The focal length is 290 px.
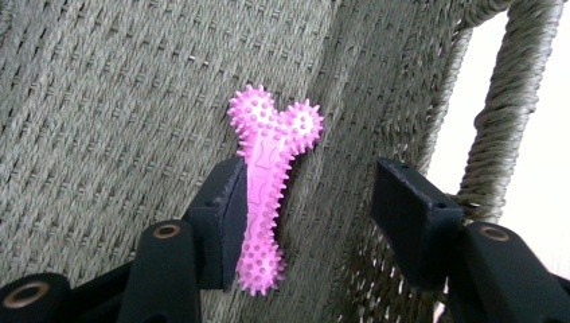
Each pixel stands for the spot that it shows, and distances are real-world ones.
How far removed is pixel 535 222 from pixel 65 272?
0.330m

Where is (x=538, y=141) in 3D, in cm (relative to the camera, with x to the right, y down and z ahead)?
(19.5, -1.5, 22.3)

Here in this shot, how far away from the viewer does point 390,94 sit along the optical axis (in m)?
0.202

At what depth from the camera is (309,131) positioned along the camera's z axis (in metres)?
0.169

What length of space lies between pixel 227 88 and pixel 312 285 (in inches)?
5.63

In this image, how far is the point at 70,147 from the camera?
181 millimetres

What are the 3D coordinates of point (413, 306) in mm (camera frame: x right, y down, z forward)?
(48, 54, 108)

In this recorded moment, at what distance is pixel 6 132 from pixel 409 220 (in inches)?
9.18

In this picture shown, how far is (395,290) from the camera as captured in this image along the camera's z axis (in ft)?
0.362

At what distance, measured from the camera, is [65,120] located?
182mm

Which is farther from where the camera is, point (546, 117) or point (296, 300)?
point (546, 117)

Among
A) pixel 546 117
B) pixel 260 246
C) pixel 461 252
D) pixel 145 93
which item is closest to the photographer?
pixel 461 252

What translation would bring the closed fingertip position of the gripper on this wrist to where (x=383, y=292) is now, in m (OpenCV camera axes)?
(0.034, 0.050, 0.014)

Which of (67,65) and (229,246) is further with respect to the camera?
(67,65)

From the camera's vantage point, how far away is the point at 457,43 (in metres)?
0.136

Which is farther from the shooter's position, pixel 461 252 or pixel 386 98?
pixel 386 98

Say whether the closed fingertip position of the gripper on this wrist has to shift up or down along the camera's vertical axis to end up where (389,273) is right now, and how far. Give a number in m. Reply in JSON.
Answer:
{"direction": "down", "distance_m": 0.040}

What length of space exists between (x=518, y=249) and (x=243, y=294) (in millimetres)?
164

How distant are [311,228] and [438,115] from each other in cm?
10.4

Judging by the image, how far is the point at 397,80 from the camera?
204 millimetres

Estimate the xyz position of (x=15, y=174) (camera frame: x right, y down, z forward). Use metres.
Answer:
(-0.166, 0.008, 0.178)

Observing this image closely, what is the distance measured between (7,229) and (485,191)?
24.8 cm

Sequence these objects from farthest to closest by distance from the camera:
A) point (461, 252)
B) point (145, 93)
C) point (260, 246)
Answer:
point (145, 93) → point (260, 246) → point (461, 252)

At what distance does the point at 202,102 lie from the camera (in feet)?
0.626

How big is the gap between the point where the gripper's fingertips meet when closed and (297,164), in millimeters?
82

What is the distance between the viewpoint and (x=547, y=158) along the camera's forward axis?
0.223m

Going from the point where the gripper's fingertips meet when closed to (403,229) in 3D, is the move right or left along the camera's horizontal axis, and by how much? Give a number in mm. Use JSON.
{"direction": "right", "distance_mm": 24}
